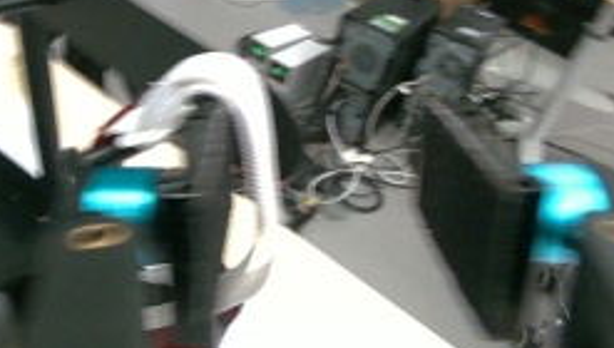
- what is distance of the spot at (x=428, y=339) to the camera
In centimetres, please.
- 33.7 centimetres
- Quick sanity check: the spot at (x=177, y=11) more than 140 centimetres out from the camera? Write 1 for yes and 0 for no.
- 1
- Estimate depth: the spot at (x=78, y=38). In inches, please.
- 5.8 inches
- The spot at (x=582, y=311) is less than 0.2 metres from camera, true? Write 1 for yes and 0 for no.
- 1
